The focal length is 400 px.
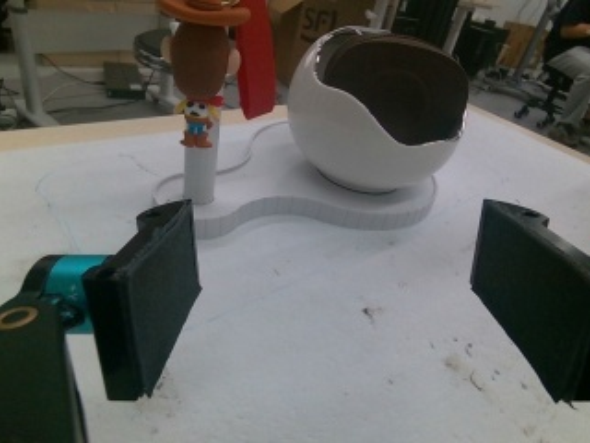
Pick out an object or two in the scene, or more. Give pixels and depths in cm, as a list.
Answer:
- red tag (255, 58): 21.9 cm
- bowl (380, 111): 27.3 cm

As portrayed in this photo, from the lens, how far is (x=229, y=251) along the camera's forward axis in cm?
24.8

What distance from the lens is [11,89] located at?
1662mm

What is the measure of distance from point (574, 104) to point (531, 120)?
12.66 inches

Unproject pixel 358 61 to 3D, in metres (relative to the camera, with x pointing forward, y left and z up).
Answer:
(0.267, -0.043, 0.107)

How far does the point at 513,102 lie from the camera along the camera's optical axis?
136.41 inches

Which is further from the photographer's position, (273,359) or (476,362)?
(476,362)

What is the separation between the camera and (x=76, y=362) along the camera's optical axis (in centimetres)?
17.1

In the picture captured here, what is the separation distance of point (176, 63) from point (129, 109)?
1901mm

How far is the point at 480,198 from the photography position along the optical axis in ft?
1.245

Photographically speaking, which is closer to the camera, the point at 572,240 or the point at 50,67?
the point at 572,240

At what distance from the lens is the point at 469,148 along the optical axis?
490 millimetres

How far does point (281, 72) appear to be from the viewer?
2.638 m

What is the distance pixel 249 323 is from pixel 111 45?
176.0 cm

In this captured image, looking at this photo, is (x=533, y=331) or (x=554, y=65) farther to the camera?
(x=554, y=65)

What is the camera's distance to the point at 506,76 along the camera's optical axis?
3.768 m

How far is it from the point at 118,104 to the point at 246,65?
1933 mm

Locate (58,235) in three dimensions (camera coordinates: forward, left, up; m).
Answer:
(0.231, 0.136, -0.008)
